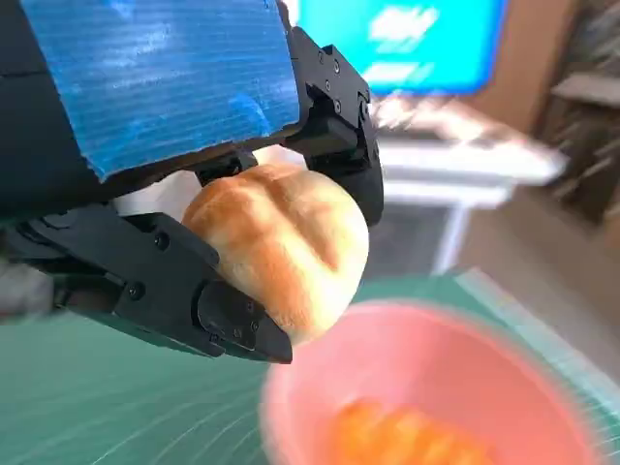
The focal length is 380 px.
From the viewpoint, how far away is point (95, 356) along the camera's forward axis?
36.6cm

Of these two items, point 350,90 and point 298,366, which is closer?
point 350,90

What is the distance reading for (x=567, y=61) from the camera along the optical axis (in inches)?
106.68

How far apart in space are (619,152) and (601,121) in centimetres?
27.3

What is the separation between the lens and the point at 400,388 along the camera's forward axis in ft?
1.05

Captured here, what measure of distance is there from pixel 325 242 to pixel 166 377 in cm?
29.5

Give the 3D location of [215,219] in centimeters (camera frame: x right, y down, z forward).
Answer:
(-3.1, -0.5, 12.7)

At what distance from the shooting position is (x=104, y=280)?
0.07 meters

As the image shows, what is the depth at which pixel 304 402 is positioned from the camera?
284 millimetres

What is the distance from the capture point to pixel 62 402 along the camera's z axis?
319 mm

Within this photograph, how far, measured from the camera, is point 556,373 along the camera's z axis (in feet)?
1.32

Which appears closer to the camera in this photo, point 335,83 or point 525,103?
point 335,83

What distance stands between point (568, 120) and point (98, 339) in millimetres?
3203

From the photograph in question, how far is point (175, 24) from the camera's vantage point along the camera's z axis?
0.06 meters

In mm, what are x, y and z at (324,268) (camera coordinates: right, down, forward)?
(5, 11, 127)

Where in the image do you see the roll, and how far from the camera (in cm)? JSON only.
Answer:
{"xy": [282, 247], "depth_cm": 12.3}

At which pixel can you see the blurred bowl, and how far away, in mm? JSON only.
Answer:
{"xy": [436, 388], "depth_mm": 310}

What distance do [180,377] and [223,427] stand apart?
70 millimetres

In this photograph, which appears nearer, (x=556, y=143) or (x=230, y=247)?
(x=230, y=247)
